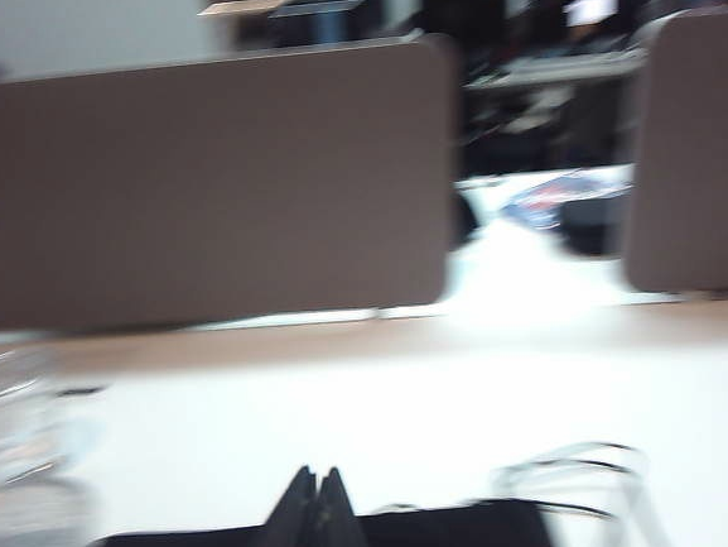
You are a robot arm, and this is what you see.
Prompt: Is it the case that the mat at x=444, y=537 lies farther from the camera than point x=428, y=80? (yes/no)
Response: No.

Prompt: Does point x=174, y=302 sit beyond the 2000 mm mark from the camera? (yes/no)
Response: No.

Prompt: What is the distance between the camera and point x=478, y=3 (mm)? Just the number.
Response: 3541

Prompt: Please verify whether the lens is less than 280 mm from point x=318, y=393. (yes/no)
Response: No.

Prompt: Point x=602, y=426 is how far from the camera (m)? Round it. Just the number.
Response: 0.54

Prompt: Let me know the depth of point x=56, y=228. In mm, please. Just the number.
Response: 745

